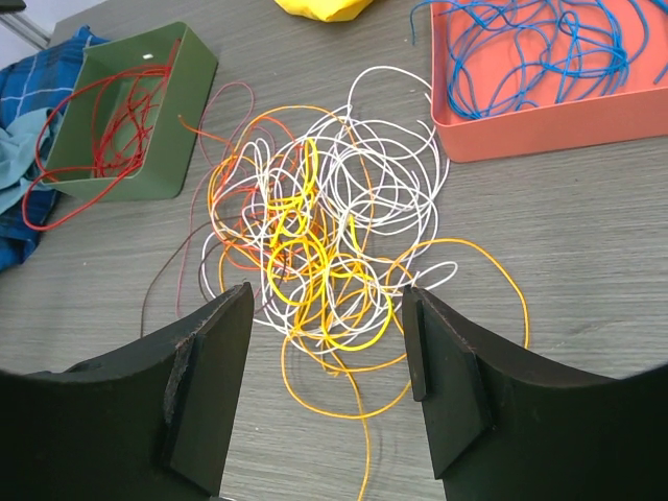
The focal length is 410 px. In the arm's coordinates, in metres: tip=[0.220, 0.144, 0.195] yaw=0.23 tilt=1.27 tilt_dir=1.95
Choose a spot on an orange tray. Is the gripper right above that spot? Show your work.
Orange tray: pixel (543, 115)
Where the gripper would land: (436, 353)
Error right in the image ~ 0.096 m
Error up in the image ~ 0.146 m
Image right, in the arm's axes = (cos(yaw), sin(yaw)) = (cos(0.23), sin(0.23)) = (0.974, 0.228)
Image up, in the arm's axes = (-sin(yaw), cos(yaw)) = (-0.228, 0.974)
Move = error right * image right + error up * image up = 0.096 * (0.974, 0.228) + 0.146 * (-0.228, 0.974) = (0.060, 0.164) m
Goal = tip + move = (0.220, 0.144) + (0.060, 0.164) = (0.280, 0.308) m
Length of the move = sqrt(0.060**2 + 0.164**2) = 0.175 m
Lined up (within 0.02 m)? 0.175 >= 0.02, so no
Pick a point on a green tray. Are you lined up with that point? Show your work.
Green tray: pixel (179, 125)
Where the gripper would land: (436, 353)
Error right in the image ~ -0.262 m
Error up in the image ~ 0.260 m
Image right, in the arm's axes = (cos(yaw), sin(yaw)) = (cos(0.23), sin(0.23)) = (0.974, 0.228)
Image up, in the arm's axes = (-sin(yaw), cos(yaw)) = (-0.228, 0.974)
Move = error right * image right + error up * image up = -0.262 * (0.974, 0.228) + 0.260 * (-0.228, 0.974) = (-0.314, 0.194) m
Goal = tip + move = (0.220, 0.144) + (-0.314, 0.194) = (-0.094, 0.338) m
Length of the move = sqrt((-0.314)**2 + 0.194**2) = 0.369 m
Lined up (within 0.02 m)? 0.369 >= 0.02, so no
